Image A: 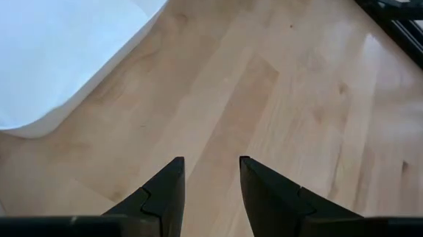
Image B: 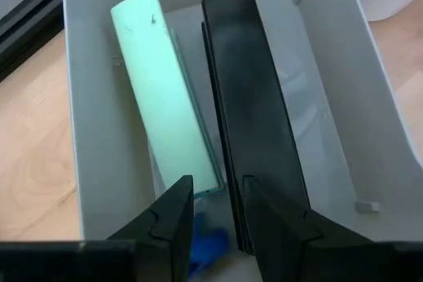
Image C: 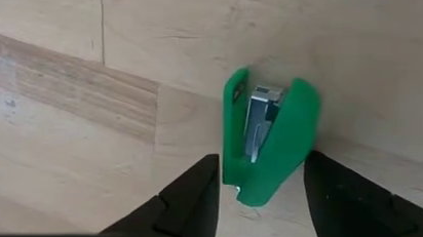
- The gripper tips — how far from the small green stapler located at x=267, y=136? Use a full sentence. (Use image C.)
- The gap from the gripper tips to the small green stapler located at x=267, y=136 is around 2.0cm.
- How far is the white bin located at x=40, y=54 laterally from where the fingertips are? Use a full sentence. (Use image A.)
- Relative to the jaws, the side-to-side position of the white bin located at x=40, y=54 is 14.4cm left.
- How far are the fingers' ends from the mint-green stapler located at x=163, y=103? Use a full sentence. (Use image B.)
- The separation between the fingertips and the mint-green stapler located at x=163, y=103 measures 5.1cm.
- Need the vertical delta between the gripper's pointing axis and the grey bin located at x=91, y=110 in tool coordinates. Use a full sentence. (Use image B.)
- In end-effector coordinates, the vertical delta from the gripper's pointing axis to the grey bin located at x=91, y=110 is 2.6cm up.
